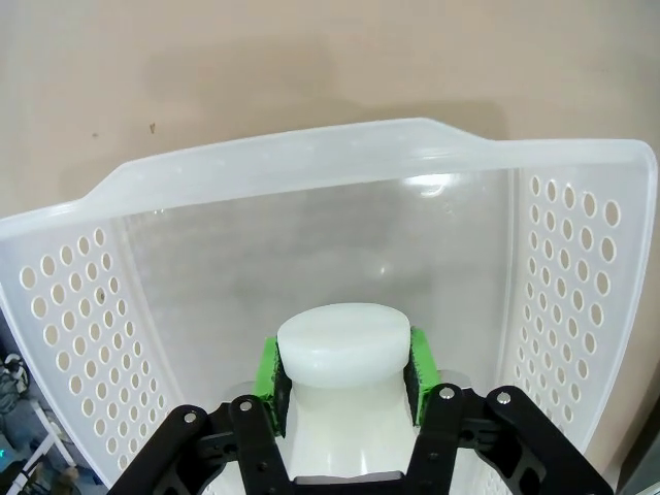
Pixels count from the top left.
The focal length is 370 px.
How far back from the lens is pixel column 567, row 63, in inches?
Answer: Somewhere near 5.1 inches.
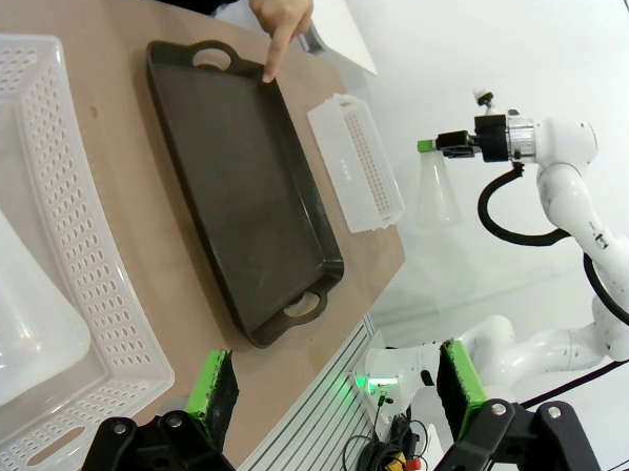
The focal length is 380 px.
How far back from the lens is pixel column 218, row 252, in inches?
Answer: Somewhere near 17.2 inches.
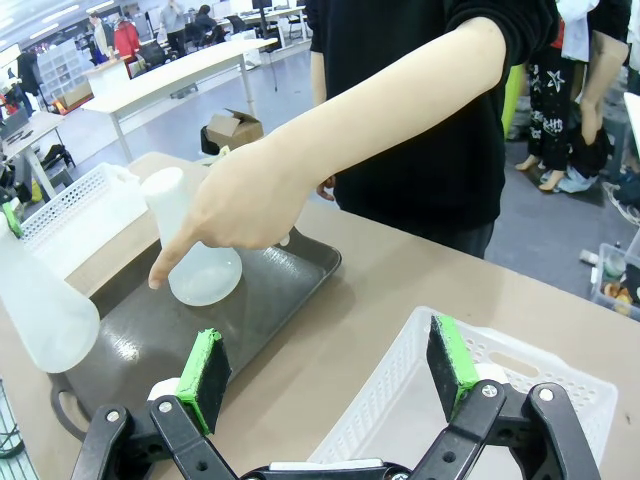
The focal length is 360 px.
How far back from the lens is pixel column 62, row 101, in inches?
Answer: Somewhere near 183.4 inches.
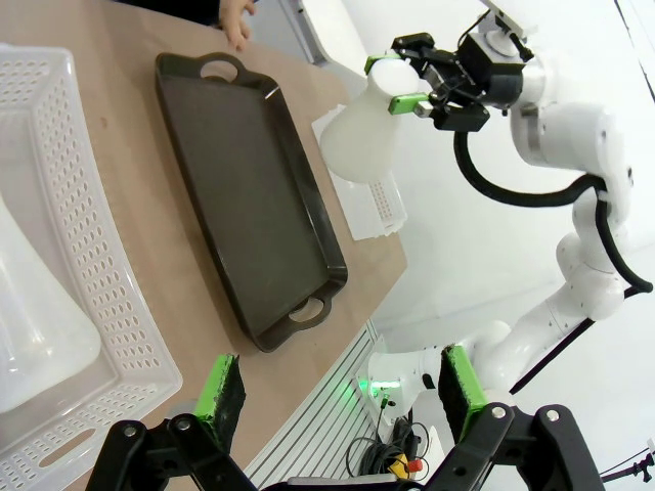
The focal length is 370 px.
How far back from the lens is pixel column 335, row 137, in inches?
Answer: Somewhere near 17.3 inches.
